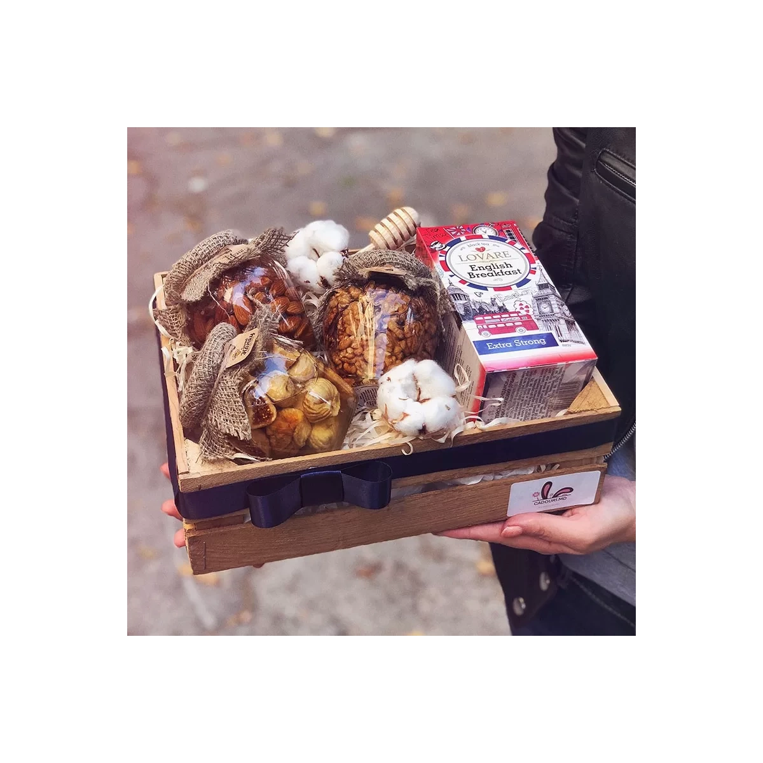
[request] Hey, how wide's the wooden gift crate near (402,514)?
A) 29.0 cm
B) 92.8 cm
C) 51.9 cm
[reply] A)
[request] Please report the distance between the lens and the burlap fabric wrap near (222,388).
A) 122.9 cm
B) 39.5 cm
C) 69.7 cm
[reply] C)
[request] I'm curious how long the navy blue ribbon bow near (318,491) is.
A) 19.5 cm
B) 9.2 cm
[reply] B)
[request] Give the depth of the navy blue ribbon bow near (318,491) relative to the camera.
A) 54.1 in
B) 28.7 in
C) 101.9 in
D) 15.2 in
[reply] B)
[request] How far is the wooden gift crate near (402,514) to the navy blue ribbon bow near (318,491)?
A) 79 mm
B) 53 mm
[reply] A)
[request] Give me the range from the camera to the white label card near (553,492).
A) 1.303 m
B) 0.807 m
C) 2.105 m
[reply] B)
